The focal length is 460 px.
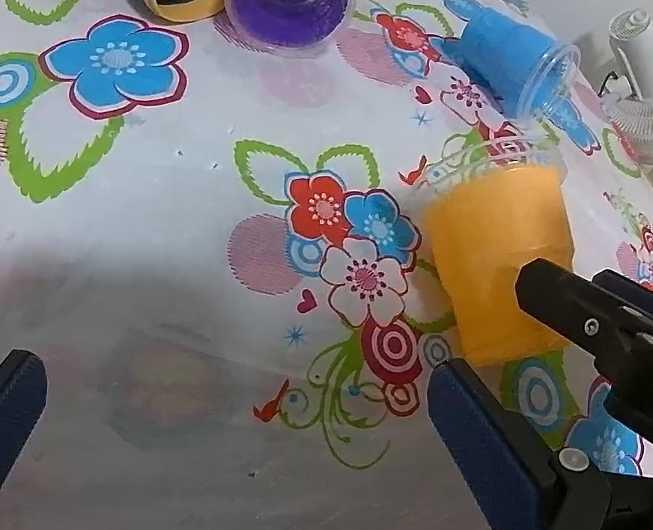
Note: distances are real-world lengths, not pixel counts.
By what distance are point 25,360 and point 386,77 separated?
273 millimetres

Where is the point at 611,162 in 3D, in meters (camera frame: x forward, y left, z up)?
(0.367, -0.274, 0.086)

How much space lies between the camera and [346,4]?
24.6cm

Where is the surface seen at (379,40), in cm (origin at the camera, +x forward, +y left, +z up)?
(31.6, -4.6, 16.6)

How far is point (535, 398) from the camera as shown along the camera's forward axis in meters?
0.204

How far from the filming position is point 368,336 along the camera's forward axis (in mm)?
189

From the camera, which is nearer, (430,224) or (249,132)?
(430,224)

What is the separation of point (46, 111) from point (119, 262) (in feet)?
0.313

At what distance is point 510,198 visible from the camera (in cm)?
17.0

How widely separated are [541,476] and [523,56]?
0.296 m

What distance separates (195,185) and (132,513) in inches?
5.41

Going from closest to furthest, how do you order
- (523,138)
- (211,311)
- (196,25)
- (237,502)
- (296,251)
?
(237,502) → (211,311) → (296,251) → (196,25) → (523,138)

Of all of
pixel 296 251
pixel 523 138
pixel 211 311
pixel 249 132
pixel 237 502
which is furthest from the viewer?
pixel 523 138

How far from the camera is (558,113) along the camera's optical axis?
1.209ft

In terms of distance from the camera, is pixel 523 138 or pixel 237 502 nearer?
pixel 237 502

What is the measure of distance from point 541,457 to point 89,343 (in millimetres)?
143

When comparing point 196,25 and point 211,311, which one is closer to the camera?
point 211,311

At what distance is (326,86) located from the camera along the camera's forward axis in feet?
0.862

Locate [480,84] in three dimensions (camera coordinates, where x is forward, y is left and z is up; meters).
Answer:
(0.336, -0.129, 0.139)

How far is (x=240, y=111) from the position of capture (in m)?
0.227

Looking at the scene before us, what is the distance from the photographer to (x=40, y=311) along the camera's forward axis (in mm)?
143

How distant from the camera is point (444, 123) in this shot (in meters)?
0.286

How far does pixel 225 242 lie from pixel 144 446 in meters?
0.089
